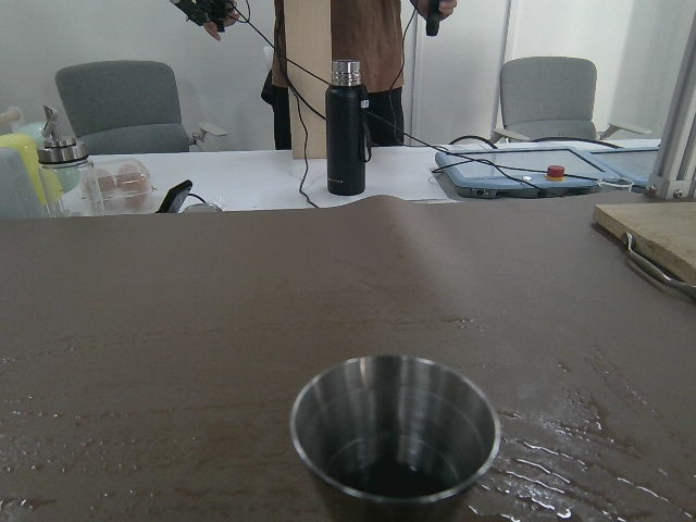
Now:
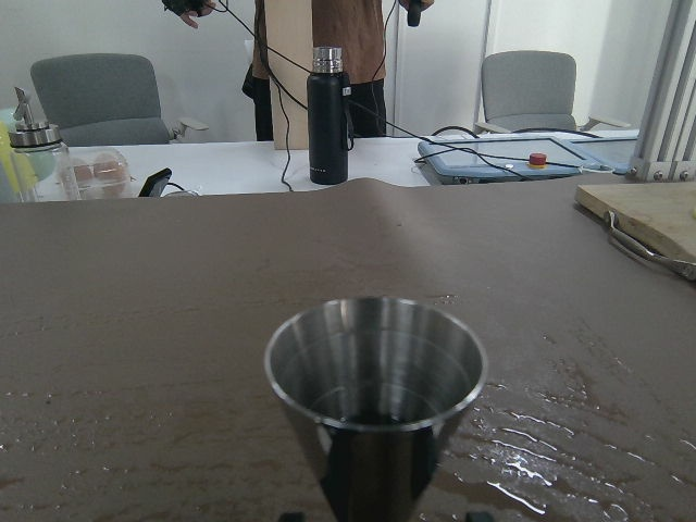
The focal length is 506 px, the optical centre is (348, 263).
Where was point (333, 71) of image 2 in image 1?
[351, 84]
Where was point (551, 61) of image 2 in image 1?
[571, 67]
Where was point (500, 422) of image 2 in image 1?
[514, 453]
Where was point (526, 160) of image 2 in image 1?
[544, 172]
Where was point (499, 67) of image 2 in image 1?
[518, 73]
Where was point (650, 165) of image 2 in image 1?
[670, 184]
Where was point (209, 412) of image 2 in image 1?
[230, 437]
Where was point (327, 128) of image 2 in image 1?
[345, 140]
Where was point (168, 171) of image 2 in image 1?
[188, 183]
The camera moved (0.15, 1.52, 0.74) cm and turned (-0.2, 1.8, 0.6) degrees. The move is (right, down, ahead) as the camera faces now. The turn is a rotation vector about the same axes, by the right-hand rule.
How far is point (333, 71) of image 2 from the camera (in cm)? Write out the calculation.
Match in image 1: (351, 84)
Lens distortion: small
Without the rotation = (351, 84) rotated by (0.2, -1.8, -0.6) degrees = (333, 82)
Disparity in y = 82 - 71 = 11 px
Pixels from centre = 82 - 263 = -181 px
Depth = (focal length * move down - pixels from centre * move ahead) / disparity = (506 * 1.52 - (-181) * 0.74) / 11 = (769.12 - (-133.94)) / 11 = 903.06 / 11 = 82.1 cm
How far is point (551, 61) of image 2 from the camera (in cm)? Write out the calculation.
Match in image 1: (571, 67)
Lens distortion: small
Without the rotation = (571, 67) rotated by (0.2, -1.8, -0.6) degrees = (551, 65)
Disparity in y = 65 - 61 = 4 px, too small to triangulate
Estimated depth: about 206.9 cm
